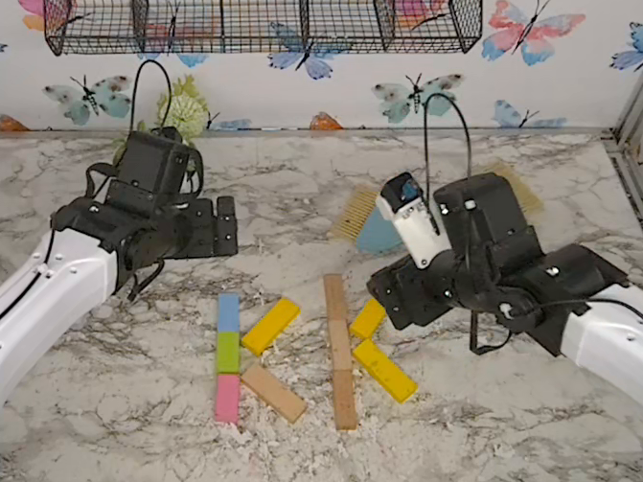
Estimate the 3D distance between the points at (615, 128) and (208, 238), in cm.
85.0
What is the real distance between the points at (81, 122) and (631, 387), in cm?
96.9
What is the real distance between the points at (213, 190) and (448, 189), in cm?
55.5
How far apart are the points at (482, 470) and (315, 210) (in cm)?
44.2
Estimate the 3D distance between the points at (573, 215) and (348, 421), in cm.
51.2
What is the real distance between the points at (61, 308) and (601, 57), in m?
0.987
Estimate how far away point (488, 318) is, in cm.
101.3
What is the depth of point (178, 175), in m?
0.703
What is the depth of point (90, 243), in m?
0.601
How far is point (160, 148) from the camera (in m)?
0.671
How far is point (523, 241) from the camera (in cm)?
62.5
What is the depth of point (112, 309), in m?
1.018
